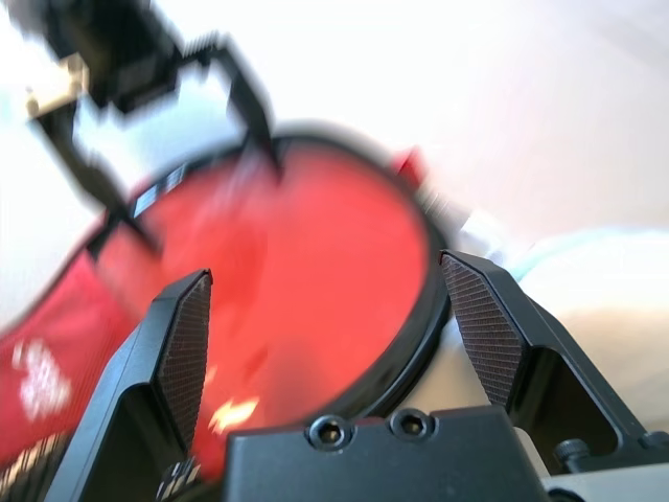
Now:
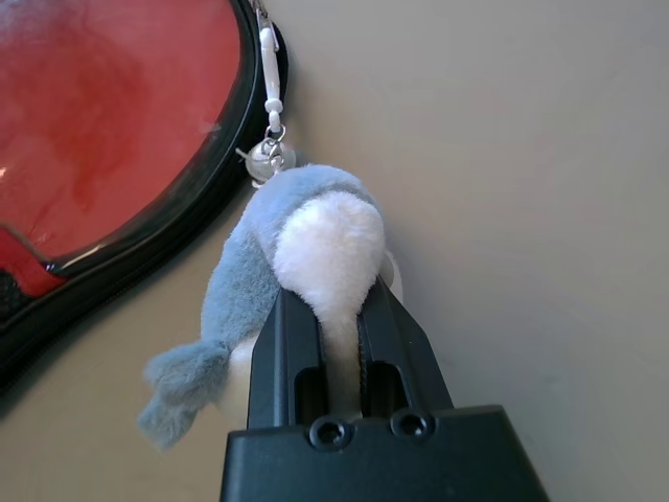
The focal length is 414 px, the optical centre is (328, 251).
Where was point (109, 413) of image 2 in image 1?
out of view
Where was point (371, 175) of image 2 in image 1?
hidden
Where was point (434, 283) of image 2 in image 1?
out of view
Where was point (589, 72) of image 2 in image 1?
out of view
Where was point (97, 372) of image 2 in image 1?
out of view
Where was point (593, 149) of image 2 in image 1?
out of view
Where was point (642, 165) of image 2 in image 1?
out of view
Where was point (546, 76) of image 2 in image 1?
out of view
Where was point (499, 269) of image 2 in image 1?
out of view
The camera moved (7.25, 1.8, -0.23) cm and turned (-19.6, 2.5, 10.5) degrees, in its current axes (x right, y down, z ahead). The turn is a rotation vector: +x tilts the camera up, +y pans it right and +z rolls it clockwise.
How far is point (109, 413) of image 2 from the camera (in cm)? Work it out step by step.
In image 1: out of view, so can't triangulate
Depth by eye ≈ 19.8 cm
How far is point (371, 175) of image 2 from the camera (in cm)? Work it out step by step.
In image 1: hidden, so can't triangulate
Depth by eye ≈ 20.3 cm
